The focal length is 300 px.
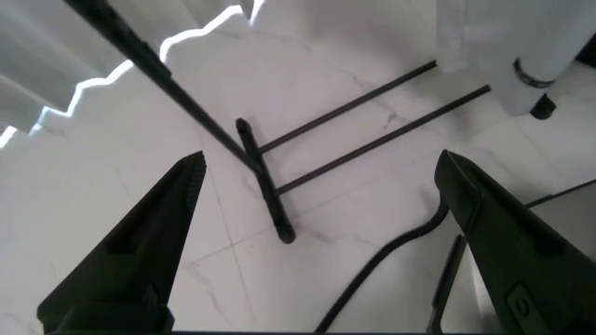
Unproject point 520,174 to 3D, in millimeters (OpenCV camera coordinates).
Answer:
(538, 16, 721)

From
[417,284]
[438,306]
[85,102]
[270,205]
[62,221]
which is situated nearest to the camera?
[438,306]

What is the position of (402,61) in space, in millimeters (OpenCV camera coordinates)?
(319, -316, 898)

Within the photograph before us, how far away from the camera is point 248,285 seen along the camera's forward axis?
0.774 meters

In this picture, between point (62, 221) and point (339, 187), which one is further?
point (62, 221)

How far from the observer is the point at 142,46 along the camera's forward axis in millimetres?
419

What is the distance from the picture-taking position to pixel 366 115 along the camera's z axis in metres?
0.863

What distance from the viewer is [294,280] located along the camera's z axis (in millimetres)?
752

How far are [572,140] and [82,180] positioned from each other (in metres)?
1.429

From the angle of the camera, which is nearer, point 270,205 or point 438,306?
point 438,306

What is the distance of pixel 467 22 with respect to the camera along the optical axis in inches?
20.05

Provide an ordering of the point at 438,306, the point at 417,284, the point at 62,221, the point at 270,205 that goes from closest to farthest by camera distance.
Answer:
the point at 438,306 → the point at 417,284 → the point at 270,205 → the point at 62,221

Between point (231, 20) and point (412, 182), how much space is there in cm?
87.6

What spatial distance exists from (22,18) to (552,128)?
59.16 inches

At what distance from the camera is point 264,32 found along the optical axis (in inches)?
42.75

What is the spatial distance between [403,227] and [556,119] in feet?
1.531

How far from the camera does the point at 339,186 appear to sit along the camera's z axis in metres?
0.812

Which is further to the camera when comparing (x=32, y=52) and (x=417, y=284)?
(x=32, y=52)

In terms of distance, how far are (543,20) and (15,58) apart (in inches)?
54.29

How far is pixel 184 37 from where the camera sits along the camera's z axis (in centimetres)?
115.7

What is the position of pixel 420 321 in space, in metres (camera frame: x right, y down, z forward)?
(0.274, 0.337, 0.659)

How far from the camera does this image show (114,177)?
1.003 m

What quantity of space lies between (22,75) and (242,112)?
76.4 centimetres
